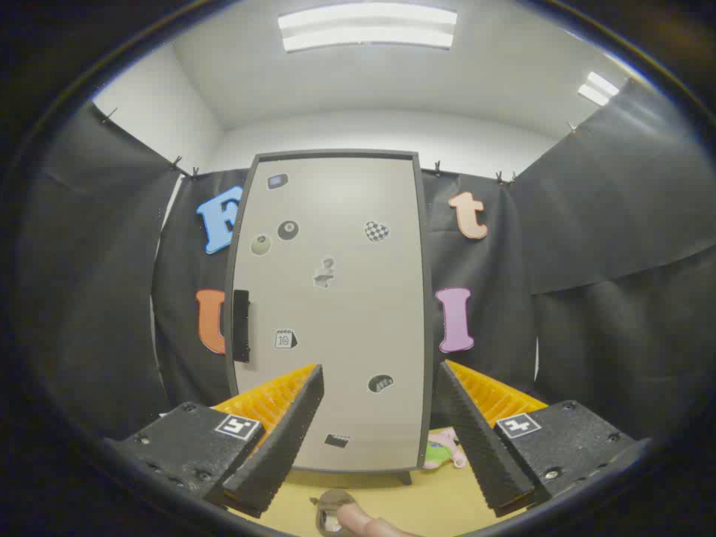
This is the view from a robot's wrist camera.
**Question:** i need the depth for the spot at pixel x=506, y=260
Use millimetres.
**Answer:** 1009 millimetres

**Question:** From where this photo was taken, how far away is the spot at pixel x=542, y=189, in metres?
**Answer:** 0.764 metres

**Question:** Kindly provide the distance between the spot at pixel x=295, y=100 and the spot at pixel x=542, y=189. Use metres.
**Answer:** 1.997 metres

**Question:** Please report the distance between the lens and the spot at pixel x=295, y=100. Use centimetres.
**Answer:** 150.3 centimetres

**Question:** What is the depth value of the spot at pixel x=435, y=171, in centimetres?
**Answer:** 123.3 centimetres

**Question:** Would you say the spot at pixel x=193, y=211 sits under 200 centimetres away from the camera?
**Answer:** Yes

